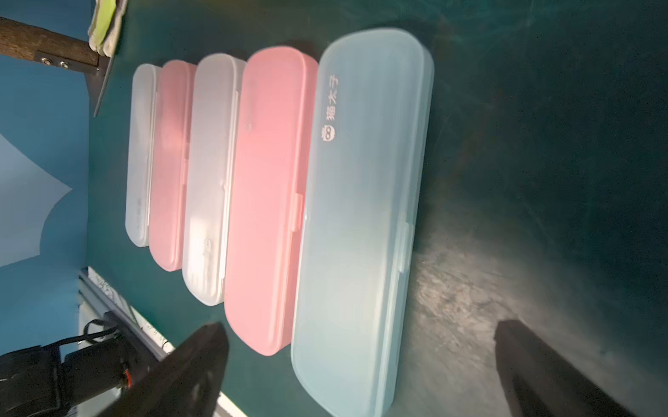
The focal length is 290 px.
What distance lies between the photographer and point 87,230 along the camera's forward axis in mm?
644

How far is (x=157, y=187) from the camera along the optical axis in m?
0.349

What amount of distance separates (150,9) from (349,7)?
34.3cm

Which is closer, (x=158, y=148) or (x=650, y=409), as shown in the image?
(x=650, y=409)

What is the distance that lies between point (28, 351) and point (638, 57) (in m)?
0.615

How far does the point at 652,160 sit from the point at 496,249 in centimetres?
6.6

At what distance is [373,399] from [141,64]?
1.538 feet

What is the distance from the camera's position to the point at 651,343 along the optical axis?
106 millimetres

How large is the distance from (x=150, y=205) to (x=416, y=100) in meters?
0.356

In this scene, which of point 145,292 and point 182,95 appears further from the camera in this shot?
point 145,292

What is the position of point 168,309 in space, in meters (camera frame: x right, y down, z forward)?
(-0.205, 0.114, 0.389)

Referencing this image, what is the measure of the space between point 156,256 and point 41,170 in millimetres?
431

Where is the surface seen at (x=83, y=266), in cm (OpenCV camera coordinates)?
(-52.9, 10.9, 66.8)

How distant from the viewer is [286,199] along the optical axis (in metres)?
0.205

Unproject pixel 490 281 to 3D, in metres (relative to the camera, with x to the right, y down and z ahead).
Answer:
(0.078, 0.033, 0.140)

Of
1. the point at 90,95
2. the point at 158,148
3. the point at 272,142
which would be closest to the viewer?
the point at 272,142

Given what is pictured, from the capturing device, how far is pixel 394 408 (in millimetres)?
183

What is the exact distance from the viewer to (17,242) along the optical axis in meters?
0.592

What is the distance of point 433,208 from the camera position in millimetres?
155

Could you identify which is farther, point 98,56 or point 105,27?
point 98,56

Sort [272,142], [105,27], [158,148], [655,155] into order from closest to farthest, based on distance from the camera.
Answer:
[655,155] → [272,142] → [158,148] → [105,27]

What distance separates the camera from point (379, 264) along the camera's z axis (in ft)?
0.524

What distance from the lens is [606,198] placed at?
107 millimetres
